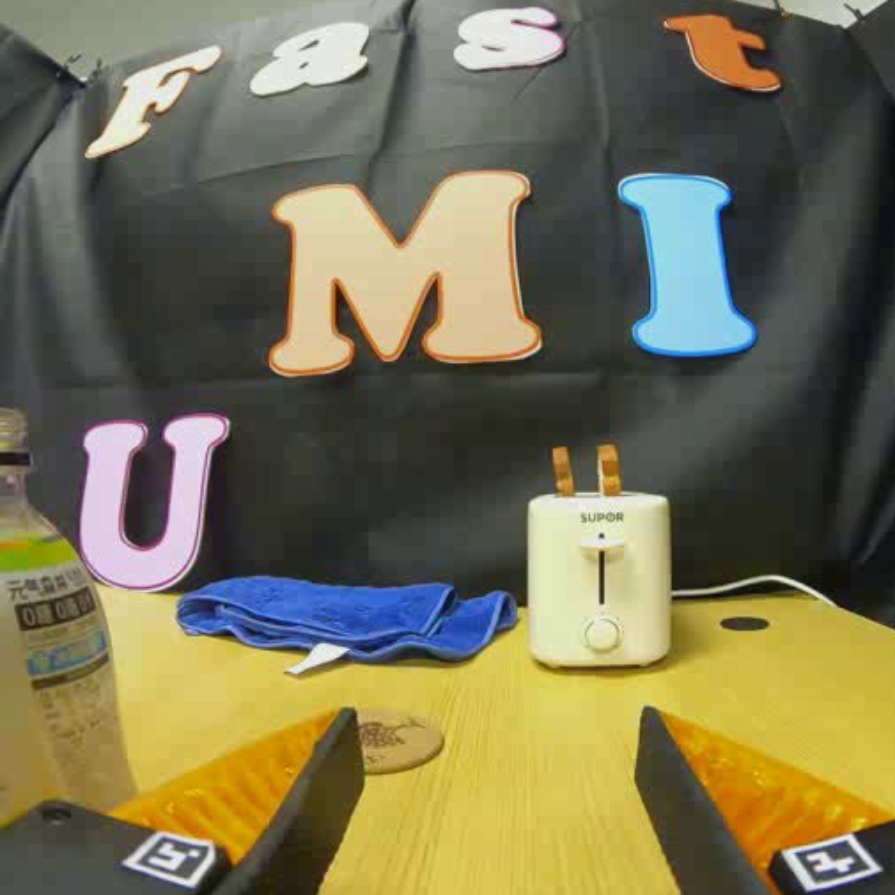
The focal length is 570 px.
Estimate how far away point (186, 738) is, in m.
0.33
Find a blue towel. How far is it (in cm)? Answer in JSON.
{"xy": [270, 608], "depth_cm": 64.6}
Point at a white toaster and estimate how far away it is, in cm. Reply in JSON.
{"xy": [592, 529], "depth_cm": 49.5}
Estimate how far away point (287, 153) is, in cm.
73.9
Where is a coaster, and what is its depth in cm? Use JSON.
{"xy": [404, 738], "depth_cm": 36.3}
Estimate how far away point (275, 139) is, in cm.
73.2
